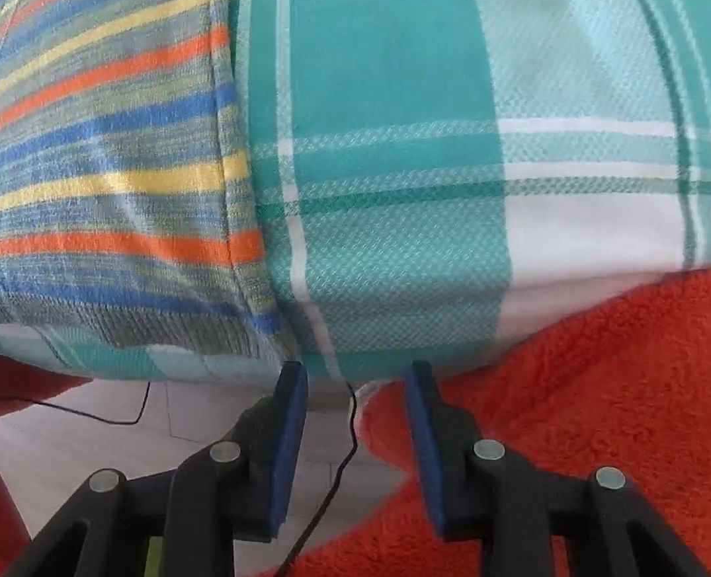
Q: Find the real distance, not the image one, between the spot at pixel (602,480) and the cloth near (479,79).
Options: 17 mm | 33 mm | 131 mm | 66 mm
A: 131 mm
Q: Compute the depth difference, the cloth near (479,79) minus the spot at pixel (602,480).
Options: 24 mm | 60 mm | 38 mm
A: 60 mm
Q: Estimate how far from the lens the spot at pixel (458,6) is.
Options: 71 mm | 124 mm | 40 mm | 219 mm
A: 124 mm
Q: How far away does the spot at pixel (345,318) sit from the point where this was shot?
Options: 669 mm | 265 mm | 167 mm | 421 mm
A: 167 mm
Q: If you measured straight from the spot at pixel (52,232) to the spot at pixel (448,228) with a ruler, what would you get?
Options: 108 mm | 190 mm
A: 190 mm
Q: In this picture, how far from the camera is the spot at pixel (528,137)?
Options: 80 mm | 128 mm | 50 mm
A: 128 mm
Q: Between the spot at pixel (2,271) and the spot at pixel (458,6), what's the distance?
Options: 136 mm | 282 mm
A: 282 mm
